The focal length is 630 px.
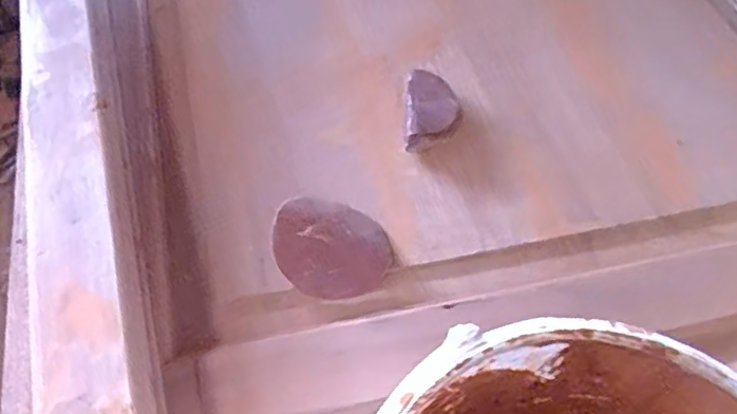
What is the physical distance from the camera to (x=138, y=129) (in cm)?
50.4

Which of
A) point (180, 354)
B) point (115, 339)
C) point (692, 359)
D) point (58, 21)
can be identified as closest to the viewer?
point (692, 359)

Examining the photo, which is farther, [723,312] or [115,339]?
[723,312]

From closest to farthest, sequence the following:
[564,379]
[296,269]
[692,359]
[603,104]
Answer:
[692,359] < [564,379] < [296,269] < [603,104]

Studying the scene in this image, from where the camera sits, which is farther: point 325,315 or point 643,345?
point 325,315

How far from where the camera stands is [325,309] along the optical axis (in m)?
0.44

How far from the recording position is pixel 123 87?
513mm

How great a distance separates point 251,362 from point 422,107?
257 mm

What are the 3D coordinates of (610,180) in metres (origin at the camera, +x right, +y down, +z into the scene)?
(0.208, -0.023, 0.538)

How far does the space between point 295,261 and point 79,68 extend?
0.722 feet

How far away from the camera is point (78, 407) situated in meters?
0.33

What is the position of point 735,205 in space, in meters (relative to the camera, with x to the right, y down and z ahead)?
(0.305, -0.001, 0.521)

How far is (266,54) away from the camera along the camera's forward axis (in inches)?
23.44

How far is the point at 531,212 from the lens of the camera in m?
0.50

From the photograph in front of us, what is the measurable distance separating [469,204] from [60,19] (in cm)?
35.7

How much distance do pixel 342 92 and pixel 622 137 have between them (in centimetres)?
25.7

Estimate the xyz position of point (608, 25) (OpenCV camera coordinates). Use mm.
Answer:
(243, -183, 635)

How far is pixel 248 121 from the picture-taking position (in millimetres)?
545

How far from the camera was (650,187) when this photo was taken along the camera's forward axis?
539 millimetres

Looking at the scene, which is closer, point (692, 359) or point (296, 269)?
point (692, 359)

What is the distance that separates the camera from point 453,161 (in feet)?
1.69

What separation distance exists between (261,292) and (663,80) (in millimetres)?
430

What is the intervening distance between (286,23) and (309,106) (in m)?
0.12
